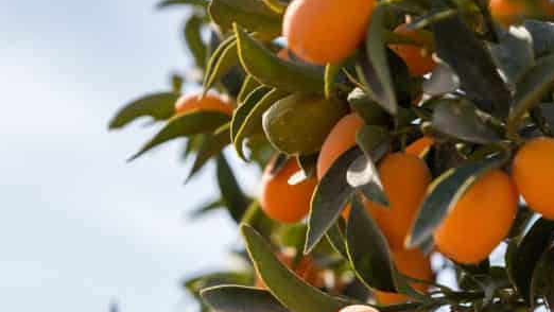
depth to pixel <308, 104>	0.581m
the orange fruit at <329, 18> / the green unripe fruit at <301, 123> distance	0.064m
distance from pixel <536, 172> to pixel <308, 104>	0.103m
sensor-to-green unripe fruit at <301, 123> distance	0.581m
